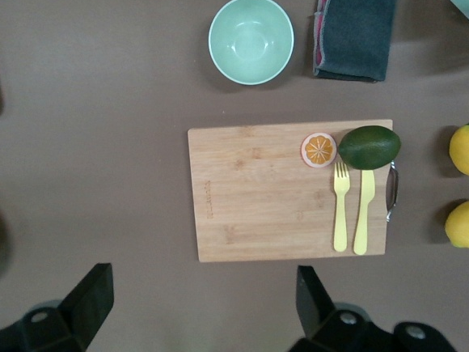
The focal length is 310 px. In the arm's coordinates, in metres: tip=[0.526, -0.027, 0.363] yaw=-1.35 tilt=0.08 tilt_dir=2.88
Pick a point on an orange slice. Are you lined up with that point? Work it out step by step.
Orange slice: at (319, 149)
Where the gripper would land: (227, 155)
Gap right in the picture ≈ 0.147 m
Gap up in the picture ≈ 0.010 m
Picture right, in the arm's axes = (cos(yaw), sin(yaw)) = (cos(-1.35), sin(-1.35)) = (0.219, -0.976)
Picture up, in the arm's axes = (-sin(yaw), cos(yaw)) = (0.976, 0.219)
Move = gap right × picture right + gap up × picture up = 0.147 × (0.219, -0.976) + 0.010 × (0.976, 0.219) = (0.042, -0.141) m
Goal = tip + move = (0.526, -0.027) + (0.042, -0.141) = (0.568, -0.168) m
Length of the move = √(0.042² + (-0.141)²) = 0.147 m
Lined up (within 0.02 m)? 0.147 ≥ 0.02, so no
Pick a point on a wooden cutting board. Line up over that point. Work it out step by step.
Wooden cutting board: at (264, 205)
Where the gripper would land: (227, 155)
Gap right in the picture ≈ 0.062 m
Gap up in the picture ≈ -0.088 m
Picture right, in the arm's axes = (cos(yaw), sin(yaw)) = (cos(-1.35), sin(-1.35)) = (0.219, -0.976)
Picture up, in the arm's axes = (-sin(yaw), cos(yaw)) = (0.976, 0.219)
Move = gap right × picture right + gap up × picture up = 0.062 × (0.219, -0.976) + (-0.088) × (0.976, 0.219) = (-0.072, -0.080) m
Goal = tip + move = (0.526, -0.027) + (-0.072, -0.080) = (0.454, -0.107) m
Length of the move = √((-0.072)² + (-0.080)²) = 0.108 m
Already lined up (within 0.02 m)? 0.108 ≥ 0.02, so no
